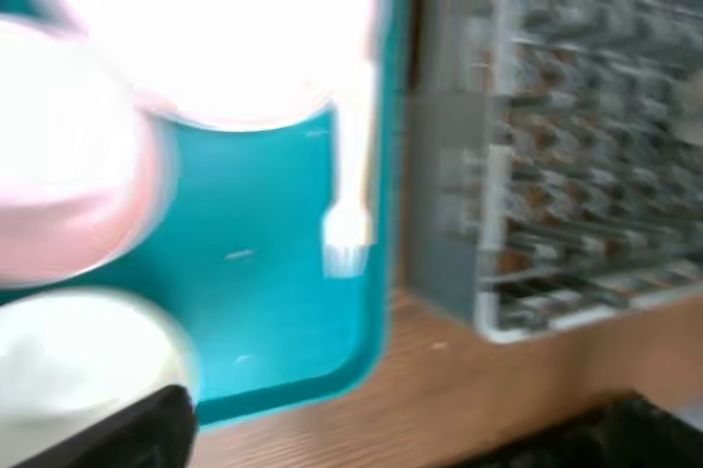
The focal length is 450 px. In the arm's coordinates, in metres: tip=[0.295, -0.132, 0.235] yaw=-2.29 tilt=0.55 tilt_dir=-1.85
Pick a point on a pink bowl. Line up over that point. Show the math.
Pink bowl: pixel (39, 181)
Where the gripper would land: (224, 226)
Error right in the image ≈ -0.094 m
Error up in the image ≈ 0.033 m
Image right, in the arm's axes = (cos(yaw), sin(yaw)) = (cos(-2.29), sin(-2.29)) = (-0.659, -0.752)
Image up, in the arm's axes = (-sin(yaw), cos(yaw)) = (0.752, -0.659)
Move = error right × image right + error up × image up = -0.094 × (-0.659, -0.752) + 0.033 × (0.752, -0.659) = (0.087, 0.049) m
Target = tip + move = (0.295, -0.132) + (0.087, 0.049) = (0.382, -0.083) m
Length of the move = √(0.087² + 0.049²) = 0.100 m
Lined up before moving (within 0.02 m)? 0.100 ≥ 0.02, so no
